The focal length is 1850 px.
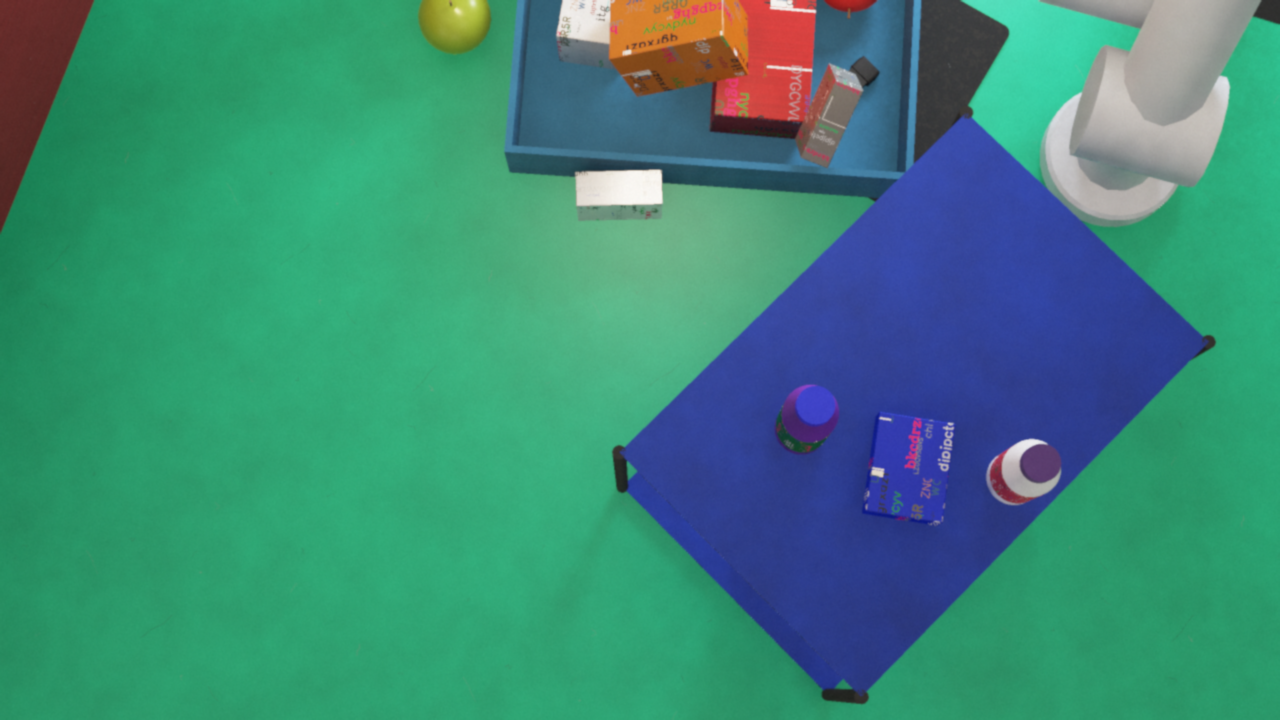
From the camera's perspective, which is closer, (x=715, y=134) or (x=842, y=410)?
(x=842, y=410)

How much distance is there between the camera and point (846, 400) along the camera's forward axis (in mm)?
1562

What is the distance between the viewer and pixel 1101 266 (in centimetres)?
158.2

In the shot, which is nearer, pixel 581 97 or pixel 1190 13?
pixel 1190 13

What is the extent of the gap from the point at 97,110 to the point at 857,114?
0.779 m

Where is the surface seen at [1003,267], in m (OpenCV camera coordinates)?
(0.311, -0.079, 1.582)

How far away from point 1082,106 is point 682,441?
539 mm

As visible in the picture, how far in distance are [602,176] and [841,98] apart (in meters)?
0.249

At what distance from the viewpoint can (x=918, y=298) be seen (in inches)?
62.10

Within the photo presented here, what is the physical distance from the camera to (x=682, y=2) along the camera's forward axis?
5.826 feet

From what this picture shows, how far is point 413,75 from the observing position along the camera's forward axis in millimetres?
1907

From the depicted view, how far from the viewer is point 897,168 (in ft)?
6.162

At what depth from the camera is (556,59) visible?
6.247 ft

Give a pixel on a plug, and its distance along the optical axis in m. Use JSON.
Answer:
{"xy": [864, 71], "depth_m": 1.886}

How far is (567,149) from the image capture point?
5.948 feet

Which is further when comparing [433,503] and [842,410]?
[433,503]

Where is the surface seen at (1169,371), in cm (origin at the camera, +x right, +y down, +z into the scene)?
(44.8, 1.0, 156.7)

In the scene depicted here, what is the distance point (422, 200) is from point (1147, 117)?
2.342 ft
